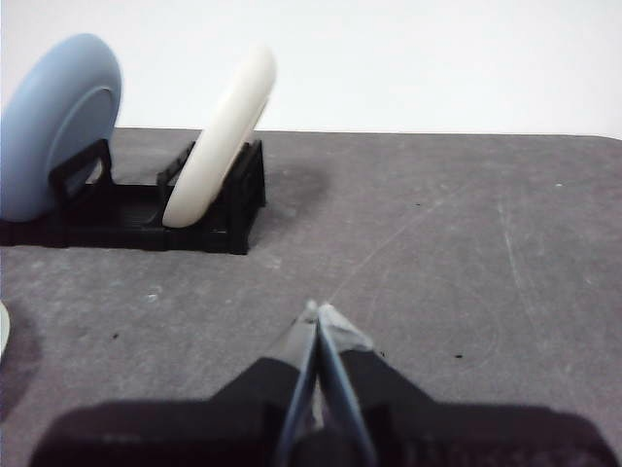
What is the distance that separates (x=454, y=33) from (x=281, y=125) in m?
0.316

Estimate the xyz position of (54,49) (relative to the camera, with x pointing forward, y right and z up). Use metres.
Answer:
(0.357, -0.214, 0.149)

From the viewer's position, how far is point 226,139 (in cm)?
34.2

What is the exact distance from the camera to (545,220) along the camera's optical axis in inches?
18.79

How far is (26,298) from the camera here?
361 mm

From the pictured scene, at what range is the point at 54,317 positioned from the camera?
34.1cm

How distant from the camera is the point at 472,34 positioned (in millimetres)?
690

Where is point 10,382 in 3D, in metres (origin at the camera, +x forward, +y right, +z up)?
(0.285, -0.201, -0.098)

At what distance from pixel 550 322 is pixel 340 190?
0.291 metres

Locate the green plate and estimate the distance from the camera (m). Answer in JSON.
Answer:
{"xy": [3, 326], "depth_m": 0.304}

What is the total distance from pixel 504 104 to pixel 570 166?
17.6 centimetres

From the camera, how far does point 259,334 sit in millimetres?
325

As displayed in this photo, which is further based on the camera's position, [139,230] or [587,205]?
[587,205]

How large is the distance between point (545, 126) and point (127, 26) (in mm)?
713

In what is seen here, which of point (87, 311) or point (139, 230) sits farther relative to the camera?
point (139, 230)

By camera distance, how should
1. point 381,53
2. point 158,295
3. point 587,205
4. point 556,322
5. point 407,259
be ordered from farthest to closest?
1. point 381,53
2. point 587,205
3. point 407,259
4. point 158,295
5. point 556,322

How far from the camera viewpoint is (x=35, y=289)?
0.372m

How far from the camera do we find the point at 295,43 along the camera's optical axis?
713 mm
